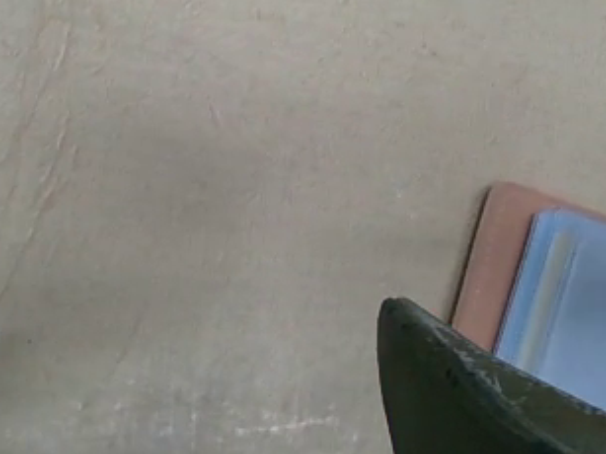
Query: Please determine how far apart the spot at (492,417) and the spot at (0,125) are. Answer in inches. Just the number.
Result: 4.9
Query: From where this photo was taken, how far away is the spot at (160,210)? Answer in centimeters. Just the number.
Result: 18.3
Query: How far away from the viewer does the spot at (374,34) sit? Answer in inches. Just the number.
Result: 7.9
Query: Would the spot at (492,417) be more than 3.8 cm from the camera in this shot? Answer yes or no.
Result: Yes
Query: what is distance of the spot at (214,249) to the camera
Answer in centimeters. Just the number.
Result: 19.0
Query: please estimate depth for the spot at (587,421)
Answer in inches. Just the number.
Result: 3.6
